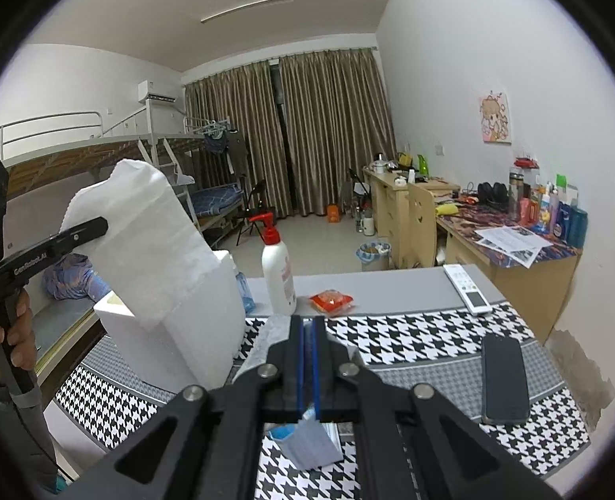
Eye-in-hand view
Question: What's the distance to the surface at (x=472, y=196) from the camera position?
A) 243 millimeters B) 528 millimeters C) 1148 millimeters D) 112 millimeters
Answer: C

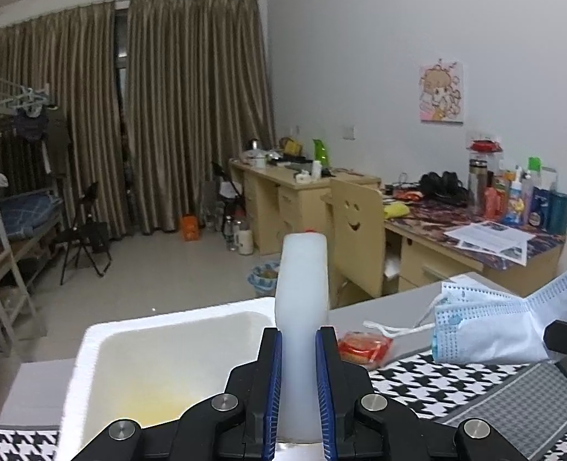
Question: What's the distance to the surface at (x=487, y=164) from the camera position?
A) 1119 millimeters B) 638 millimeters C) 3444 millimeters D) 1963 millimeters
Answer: A

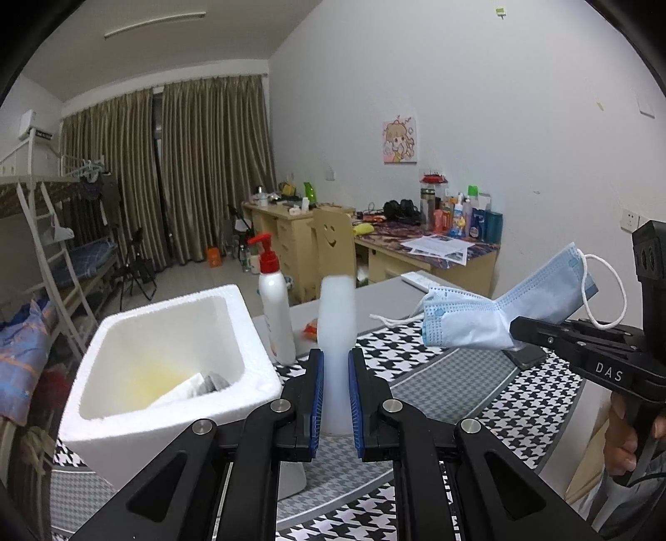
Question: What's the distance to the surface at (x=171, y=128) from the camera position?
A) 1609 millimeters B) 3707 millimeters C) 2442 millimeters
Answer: C

